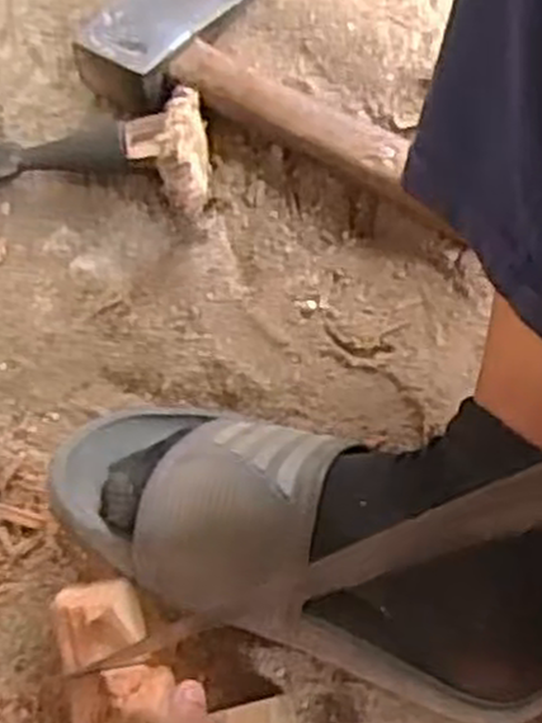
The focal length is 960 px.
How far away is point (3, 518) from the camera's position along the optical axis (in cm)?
53.4

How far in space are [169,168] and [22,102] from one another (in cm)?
13.2

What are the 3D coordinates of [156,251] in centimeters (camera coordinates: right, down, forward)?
(-6.6, -6.3, 57.2)

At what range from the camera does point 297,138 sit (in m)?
0.55

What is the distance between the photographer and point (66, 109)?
0.61 meters

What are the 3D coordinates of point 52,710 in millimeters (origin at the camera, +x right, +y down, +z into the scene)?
(-115, 185, 505)

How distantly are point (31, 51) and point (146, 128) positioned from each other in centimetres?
11.3

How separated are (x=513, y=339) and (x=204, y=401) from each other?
201 millimetres

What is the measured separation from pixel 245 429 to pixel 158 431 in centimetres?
5.2

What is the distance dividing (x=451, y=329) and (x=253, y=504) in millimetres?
173

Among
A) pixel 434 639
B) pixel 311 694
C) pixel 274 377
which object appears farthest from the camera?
pixel 274 377

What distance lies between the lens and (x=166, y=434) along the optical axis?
49.8 centimetres

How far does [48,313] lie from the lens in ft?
1.88

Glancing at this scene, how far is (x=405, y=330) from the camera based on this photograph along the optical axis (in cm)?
53.8

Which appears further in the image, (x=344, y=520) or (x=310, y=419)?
(x=310, y=419)

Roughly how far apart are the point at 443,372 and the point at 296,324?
87 millimetres

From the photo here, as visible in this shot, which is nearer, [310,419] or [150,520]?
[150,520]

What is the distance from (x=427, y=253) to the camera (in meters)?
0.55

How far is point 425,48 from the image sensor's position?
0.58 m

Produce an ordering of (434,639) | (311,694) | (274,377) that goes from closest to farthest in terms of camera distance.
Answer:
(434,639), (311,694), (274,377)

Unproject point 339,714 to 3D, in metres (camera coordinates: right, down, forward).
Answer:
(0.035, 0.181, 0.483)

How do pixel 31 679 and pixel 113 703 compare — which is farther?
pixel 31 679

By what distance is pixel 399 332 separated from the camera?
0.54 m
